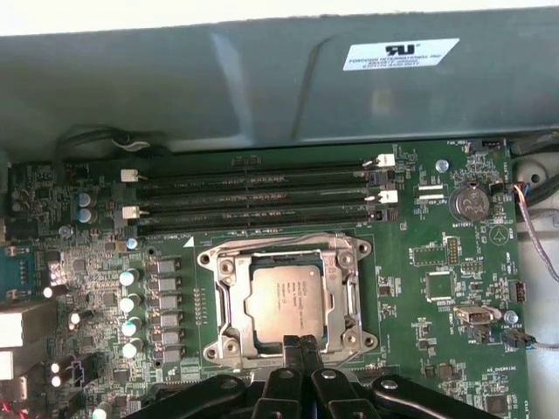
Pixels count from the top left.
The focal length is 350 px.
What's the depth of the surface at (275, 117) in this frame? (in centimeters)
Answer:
approx. 15.5 centimeters
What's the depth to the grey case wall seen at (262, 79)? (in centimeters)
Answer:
approx. 11.4 centimeters
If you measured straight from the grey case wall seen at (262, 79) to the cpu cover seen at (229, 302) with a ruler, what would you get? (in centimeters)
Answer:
approx. 12.9 centimeters
